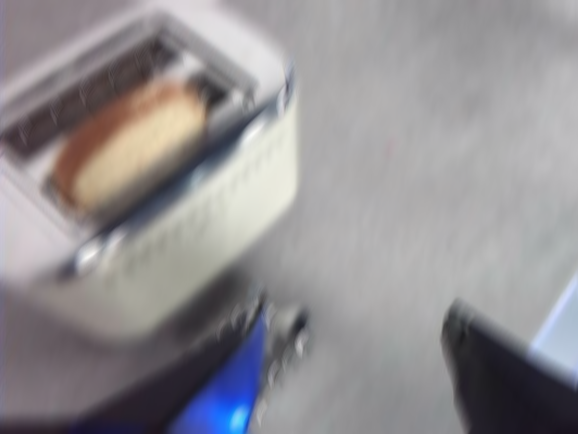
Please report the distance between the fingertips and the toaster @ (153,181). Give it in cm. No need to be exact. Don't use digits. Twenty-five centimetres.
